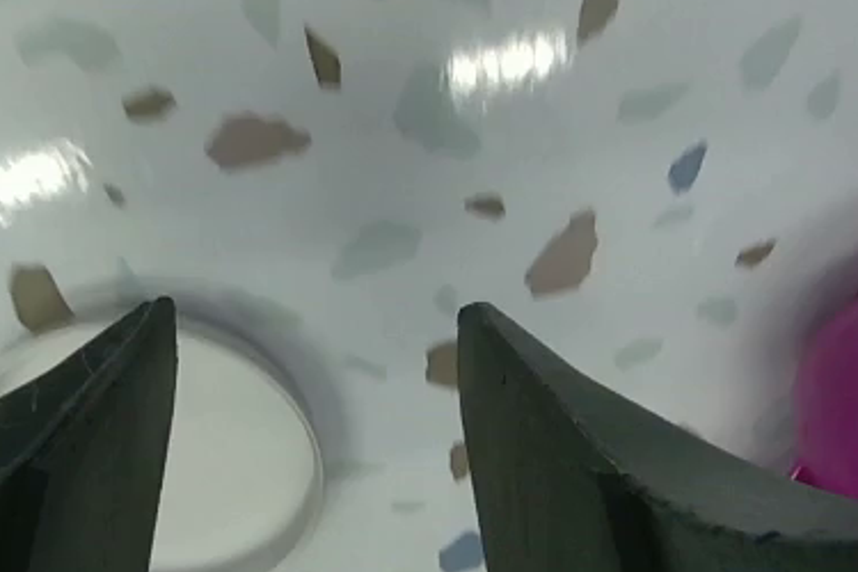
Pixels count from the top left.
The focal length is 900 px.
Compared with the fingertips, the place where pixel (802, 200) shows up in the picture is higher.
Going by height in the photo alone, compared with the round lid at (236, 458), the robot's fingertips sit higher.
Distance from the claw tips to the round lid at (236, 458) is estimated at 0.082m.
